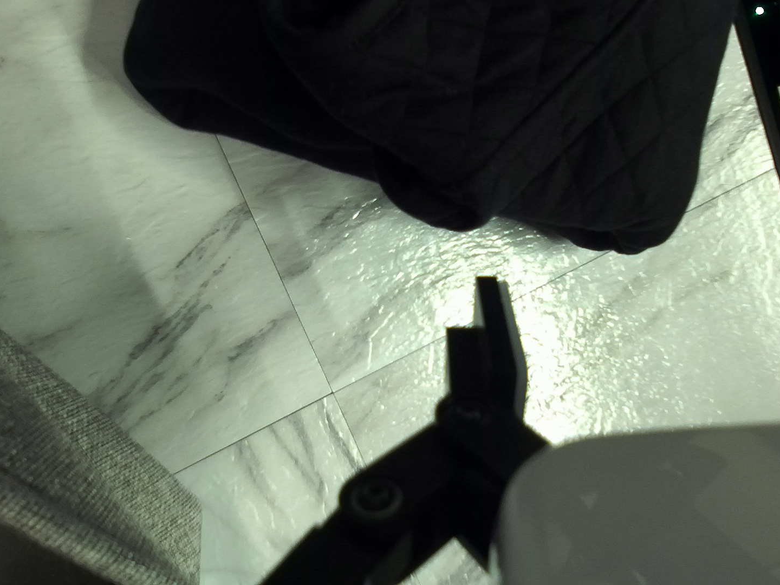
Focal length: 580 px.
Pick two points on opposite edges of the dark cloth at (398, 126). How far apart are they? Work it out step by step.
Physical size ≈ 21.4 cm
Opposite edges: (182, 126), (703, 126)
Apparent size = 703 - 182 = 521 px
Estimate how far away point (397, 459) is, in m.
0.10
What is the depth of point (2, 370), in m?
0.16
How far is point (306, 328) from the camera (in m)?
0.27
